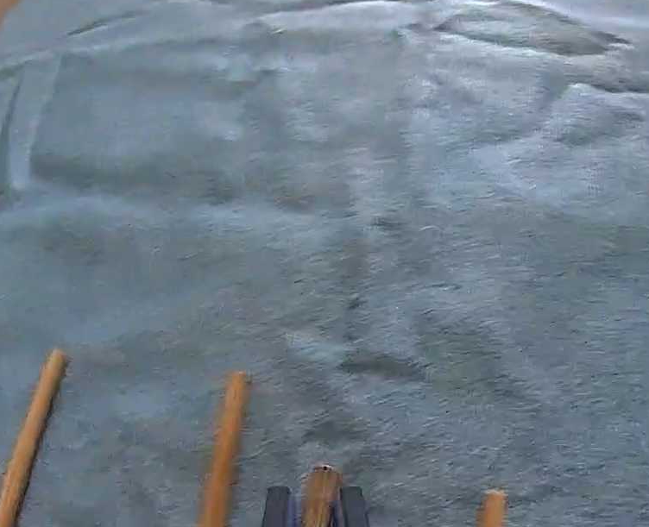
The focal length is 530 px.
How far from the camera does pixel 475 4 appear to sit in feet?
0.657

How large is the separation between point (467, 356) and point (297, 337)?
0.143ft

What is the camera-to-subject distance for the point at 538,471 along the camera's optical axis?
110 millimetres

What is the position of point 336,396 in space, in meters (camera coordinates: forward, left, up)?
(0.127, -0.003, -0.032)

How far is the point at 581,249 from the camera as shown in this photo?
13.7cm

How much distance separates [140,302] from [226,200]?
0.041 metres

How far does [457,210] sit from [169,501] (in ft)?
0.363

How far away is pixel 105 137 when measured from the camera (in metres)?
0.192

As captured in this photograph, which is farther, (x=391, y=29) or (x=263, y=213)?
(x=391, y=29)

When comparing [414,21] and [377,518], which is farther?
[414,21]

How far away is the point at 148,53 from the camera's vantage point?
217mm

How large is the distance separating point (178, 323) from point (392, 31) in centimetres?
13.9

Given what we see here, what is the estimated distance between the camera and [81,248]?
164mm

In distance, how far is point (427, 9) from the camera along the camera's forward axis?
20.1cm

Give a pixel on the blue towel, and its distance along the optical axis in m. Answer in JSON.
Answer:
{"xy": [488, 218], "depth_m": 0.146}

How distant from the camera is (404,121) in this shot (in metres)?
0.169

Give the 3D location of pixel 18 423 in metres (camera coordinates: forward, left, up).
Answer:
(0.135, 0.092, -0.045)

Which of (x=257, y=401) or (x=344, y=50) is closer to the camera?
(x=257, y=401)
